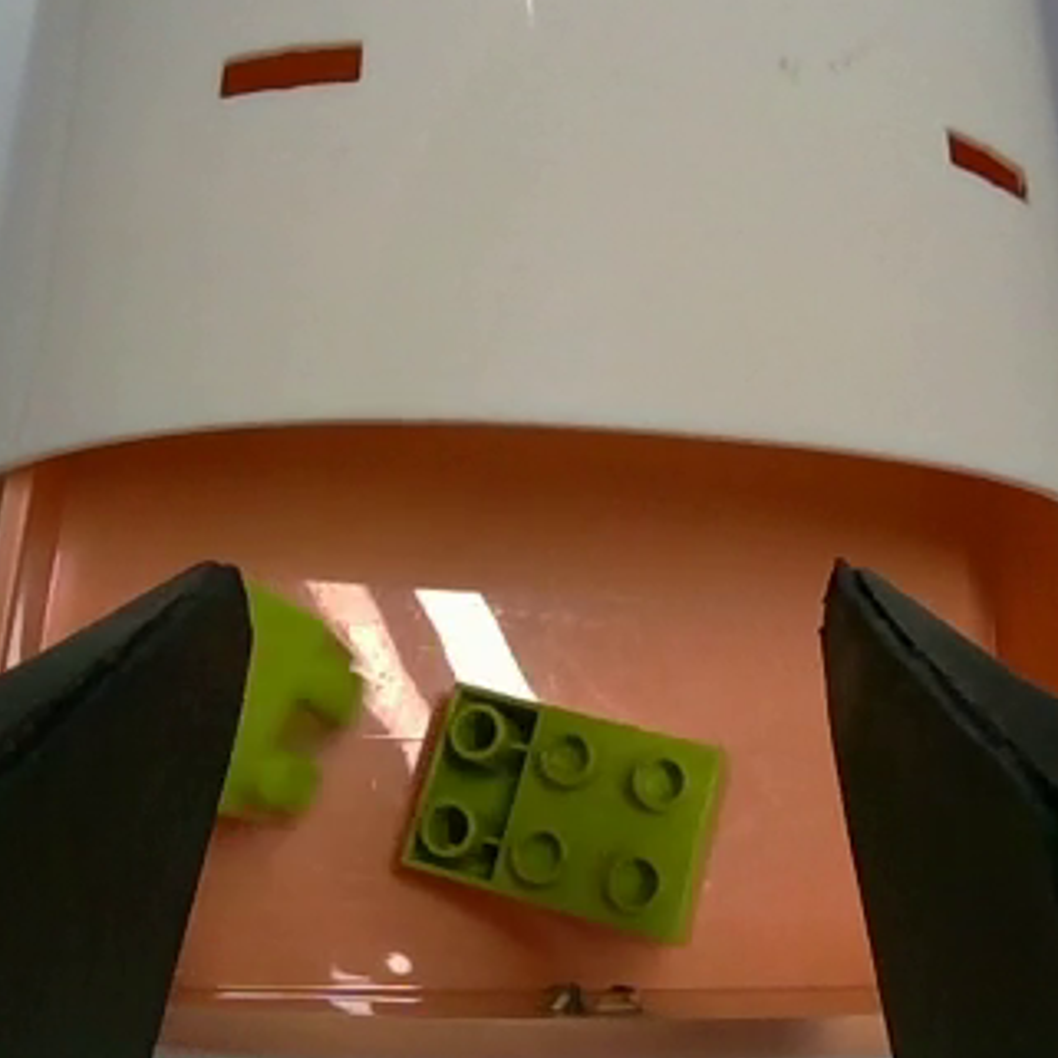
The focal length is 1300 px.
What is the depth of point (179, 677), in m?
0.126
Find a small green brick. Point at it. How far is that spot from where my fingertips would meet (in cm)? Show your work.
Where the fingertips would meet: pixel (532, 598), depth ≈ 14.9 cm
Small green brick: pixel (561, 812), depth ≈ 20.9 cm
Ahead = object depth − fingertip depth = 20.9 − 14.9 = 6.0 cm
Right of the fingertips ≈ 0.2 cm
Down from the fingertips ≈ 4.1 cm
Distance = √(ahead² + right² + down²) = √(6.0² + 0.2² + 4.1²) = 7.3 cm
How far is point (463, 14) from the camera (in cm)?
19.1
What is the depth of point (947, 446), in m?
0.189
